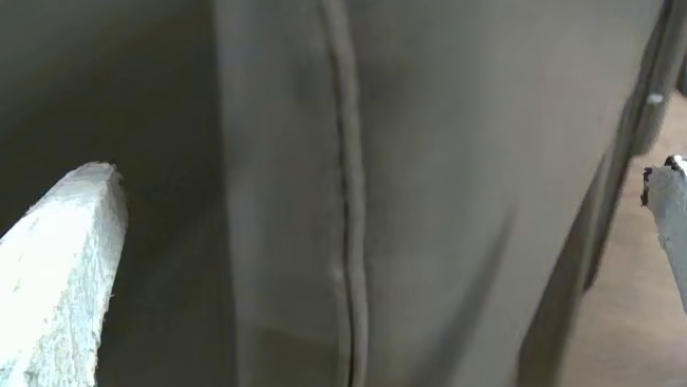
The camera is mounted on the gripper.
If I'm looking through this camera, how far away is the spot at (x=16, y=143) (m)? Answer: 0.368
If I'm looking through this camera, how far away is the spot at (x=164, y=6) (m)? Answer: 0.479
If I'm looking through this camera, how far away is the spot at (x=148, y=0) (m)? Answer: 0.485
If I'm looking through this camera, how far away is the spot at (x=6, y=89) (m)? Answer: 0.402
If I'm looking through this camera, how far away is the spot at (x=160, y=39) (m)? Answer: 0.450
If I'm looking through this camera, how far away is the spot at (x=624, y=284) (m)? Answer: 1.034
